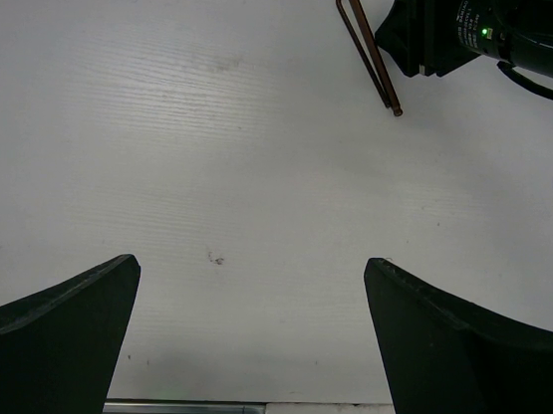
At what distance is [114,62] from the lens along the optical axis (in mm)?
356

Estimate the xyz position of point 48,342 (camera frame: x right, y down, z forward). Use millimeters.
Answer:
(-53, 31, 87)

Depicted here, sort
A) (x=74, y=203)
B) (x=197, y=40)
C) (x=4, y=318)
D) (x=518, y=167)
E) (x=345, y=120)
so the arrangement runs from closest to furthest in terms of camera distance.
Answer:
(x=4, y=318) → (x=74, y=203) → (x=197, y=40) → (x=345, y=120) → (x=518, y=167)

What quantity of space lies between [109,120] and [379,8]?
11.40 inches

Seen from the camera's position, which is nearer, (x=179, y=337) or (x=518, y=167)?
(x=179, y=337)

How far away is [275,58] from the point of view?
0.382 meters

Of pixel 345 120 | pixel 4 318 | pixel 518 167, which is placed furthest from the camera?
pixel 518 167

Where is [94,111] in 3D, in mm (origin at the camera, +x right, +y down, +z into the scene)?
(-166, -87, 352)

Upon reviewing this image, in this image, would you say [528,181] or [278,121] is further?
[528,181]

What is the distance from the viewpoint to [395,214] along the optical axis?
0.402 meters

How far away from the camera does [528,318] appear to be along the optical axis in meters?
0.428

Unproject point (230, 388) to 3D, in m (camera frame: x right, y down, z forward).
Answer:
(-0.044, 0.176, 0.368)

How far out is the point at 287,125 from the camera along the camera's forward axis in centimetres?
38.3

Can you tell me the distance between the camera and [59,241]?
34.4 centimetres

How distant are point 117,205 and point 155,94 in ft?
0.360

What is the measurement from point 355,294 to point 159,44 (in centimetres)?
30.6

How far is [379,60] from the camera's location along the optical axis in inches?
15.61

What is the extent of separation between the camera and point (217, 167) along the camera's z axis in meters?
0.371

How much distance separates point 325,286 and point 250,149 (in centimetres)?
15.3

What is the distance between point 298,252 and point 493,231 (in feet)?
0.711

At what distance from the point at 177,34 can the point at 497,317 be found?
0.365 metres

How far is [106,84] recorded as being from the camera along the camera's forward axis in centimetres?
35.4

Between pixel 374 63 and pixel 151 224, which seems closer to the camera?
pixel 151 224
